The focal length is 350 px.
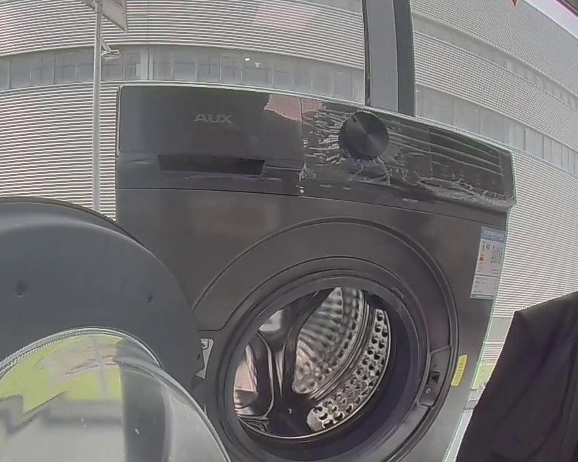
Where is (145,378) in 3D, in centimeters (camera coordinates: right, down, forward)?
(-10.2, 10.7, 22.8)

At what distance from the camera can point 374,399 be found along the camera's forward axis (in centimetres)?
59.3

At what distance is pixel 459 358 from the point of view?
0.568 m

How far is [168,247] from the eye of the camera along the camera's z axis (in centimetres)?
40.0

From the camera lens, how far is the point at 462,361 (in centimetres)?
57.0

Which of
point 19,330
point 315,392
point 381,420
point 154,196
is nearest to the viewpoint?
point 19,330

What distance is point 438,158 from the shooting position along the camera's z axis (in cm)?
51.5

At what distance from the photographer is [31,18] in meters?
0.869

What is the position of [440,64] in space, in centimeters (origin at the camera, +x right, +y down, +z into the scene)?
(54.3, -58.3, 123.6)

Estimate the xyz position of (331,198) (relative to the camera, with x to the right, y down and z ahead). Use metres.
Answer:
(0.053, -0.040, 0.462)

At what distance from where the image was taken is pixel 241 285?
43.8cm

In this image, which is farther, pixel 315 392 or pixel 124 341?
pixel 315 392

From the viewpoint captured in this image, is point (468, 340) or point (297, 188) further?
point (468, 340)

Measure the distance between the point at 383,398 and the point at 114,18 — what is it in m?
1.201

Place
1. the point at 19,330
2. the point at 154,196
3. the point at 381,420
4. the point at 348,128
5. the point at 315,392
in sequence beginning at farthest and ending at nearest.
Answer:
1. the point at 315,392
2. the point at 381,420
3. the point at 348,128
4. the point at 154,196
5. the point at 19,330

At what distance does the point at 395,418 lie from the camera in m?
0.543

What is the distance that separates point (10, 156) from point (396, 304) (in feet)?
3.512

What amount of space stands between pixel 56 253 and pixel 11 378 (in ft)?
0.257

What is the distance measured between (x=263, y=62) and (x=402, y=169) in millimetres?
776

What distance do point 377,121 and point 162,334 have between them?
14.56 inches

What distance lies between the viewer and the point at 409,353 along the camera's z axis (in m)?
0.538

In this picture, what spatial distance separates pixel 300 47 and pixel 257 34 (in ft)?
0.458

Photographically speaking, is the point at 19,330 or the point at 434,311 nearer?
the point at 19,330
